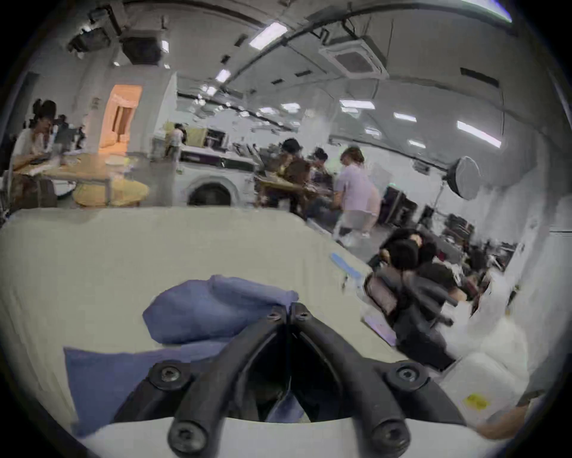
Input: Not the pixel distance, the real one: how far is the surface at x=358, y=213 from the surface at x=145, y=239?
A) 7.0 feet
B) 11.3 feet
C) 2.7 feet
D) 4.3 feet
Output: D)
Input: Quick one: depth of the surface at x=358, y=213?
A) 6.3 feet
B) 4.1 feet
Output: B)
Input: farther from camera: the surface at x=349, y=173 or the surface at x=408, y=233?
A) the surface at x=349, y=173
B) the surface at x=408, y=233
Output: A)
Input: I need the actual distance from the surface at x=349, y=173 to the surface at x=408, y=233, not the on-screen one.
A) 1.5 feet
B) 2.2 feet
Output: B)
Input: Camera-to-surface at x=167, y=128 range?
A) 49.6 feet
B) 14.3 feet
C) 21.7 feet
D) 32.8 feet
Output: B)
